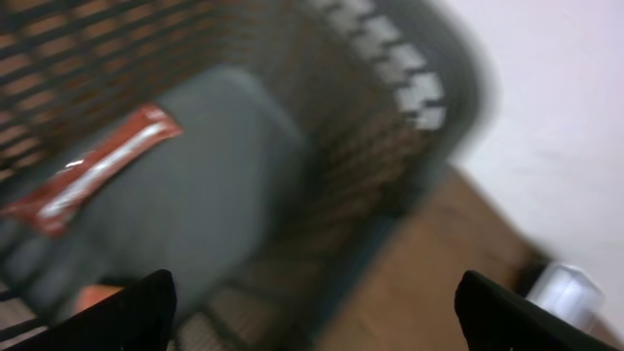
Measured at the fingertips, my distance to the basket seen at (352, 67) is 29.5 centimetres.
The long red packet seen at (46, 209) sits 35.8 centimetres from the gripper's fingertips.
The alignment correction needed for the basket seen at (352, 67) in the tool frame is 4.1 centimetres right and 2.6 centimetres up.
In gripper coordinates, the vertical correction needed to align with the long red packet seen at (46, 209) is 10.1 centimetres down.
